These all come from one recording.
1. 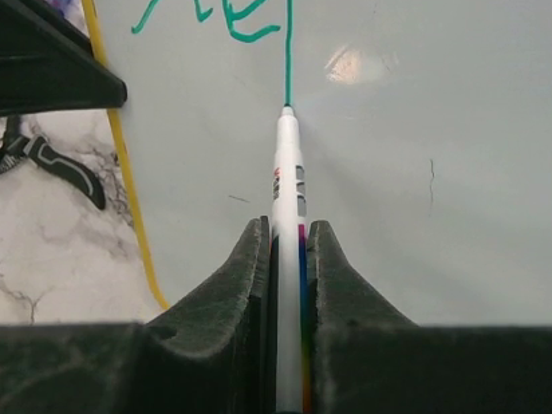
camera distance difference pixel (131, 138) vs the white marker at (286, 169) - 8.8 cm
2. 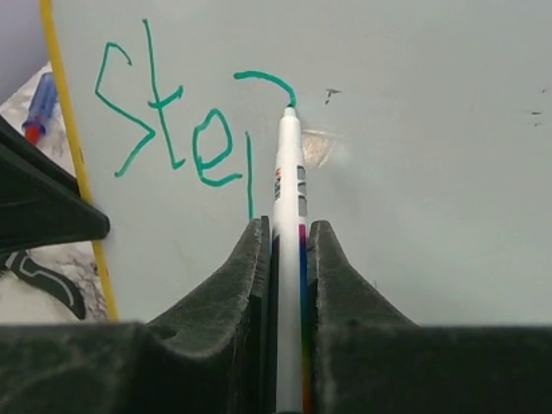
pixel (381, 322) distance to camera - 8.2 cm
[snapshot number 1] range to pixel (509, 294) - 19.4 cm
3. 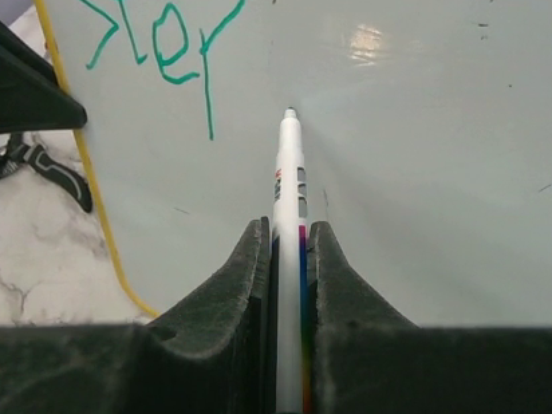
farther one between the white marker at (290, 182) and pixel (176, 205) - pixel (176, 205)
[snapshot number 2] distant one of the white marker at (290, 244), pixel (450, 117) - pixel (450, 117)
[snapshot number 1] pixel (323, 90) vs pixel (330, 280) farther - pixel (323, 90)
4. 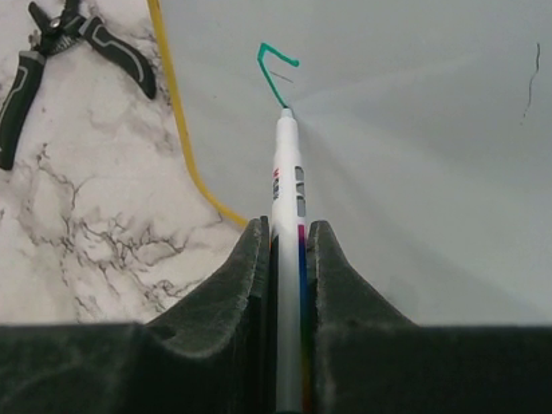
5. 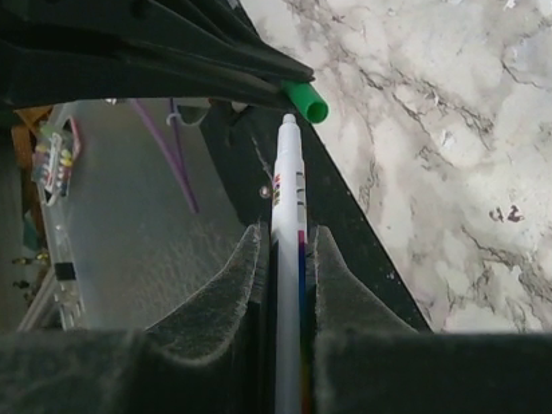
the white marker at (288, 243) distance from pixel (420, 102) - 25.6 cm
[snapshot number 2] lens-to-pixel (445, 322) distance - 20.9 cm
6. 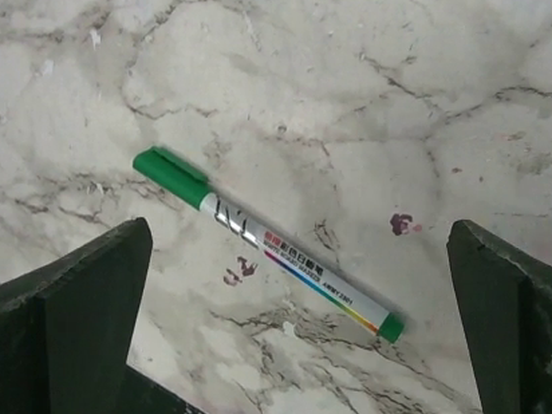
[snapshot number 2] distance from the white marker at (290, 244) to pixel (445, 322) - 10.5 cm
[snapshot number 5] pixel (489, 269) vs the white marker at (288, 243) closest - the white marker at (288, 243)
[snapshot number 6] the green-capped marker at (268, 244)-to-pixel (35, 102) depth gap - 6.3 cm
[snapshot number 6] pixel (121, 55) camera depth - 24.9 cm
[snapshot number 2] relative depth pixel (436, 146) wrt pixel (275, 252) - 4.3 cm
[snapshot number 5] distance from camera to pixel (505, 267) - 30.8 cm
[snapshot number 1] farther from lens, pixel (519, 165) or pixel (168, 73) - pixel (168, 73)
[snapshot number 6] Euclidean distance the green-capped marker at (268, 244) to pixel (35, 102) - 16.1 cm
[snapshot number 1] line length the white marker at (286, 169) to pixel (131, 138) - 11.5 cm
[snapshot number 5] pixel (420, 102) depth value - 35.9 cm
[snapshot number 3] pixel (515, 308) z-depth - 19.3 cm
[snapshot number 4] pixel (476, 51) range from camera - 13.2 cm
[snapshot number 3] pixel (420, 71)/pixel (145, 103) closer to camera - pixel (420, 71)
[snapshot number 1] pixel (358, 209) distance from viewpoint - 20.8 cm
